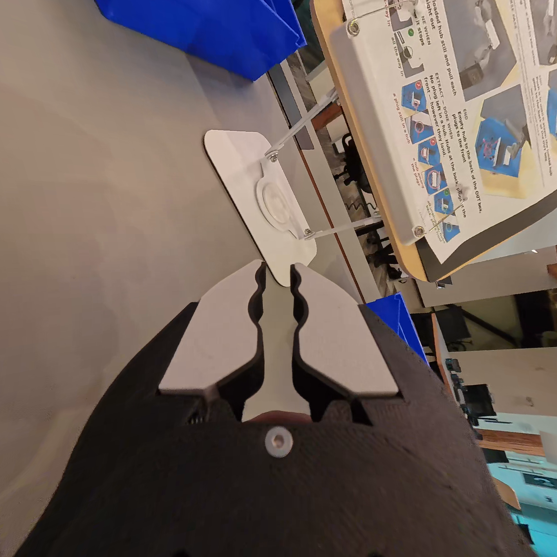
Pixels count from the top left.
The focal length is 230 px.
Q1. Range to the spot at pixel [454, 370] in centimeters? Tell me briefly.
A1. The spot at pixel [454, 370] is at a depth of 219.1 centimetres.

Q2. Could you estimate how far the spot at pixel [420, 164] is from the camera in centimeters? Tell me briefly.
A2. Measured from the camera, the spot at pixel [420, 164] is 25.2 centimetres away.

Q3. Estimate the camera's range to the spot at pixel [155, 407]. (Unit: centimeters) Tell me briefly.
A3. The camera is separated from the spot at pixel [155, 407] by 6.0 centimetres.

